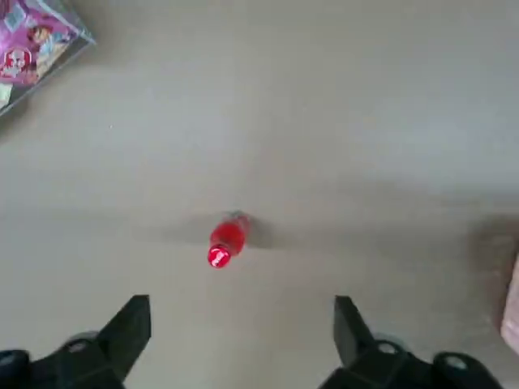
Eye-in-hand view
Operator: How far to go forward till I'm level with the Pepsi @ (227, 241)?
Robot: 0.272 meters.
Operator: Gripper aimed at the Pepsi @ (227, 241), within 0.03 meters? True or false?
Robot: false
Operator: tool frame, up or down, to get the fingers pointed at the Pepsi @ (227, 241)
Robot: Down.
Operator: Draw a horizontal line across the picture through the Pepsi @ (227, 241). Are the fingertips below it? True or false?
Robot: True.
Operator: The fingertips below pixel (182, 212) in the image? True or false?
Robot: True.
